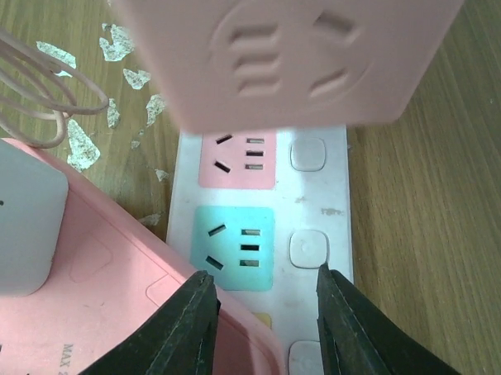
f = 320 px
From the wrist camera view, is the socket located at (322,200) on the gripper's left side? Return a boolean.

false

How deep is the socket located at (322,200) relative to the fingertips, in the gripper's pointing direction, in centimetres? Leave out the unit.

4.8

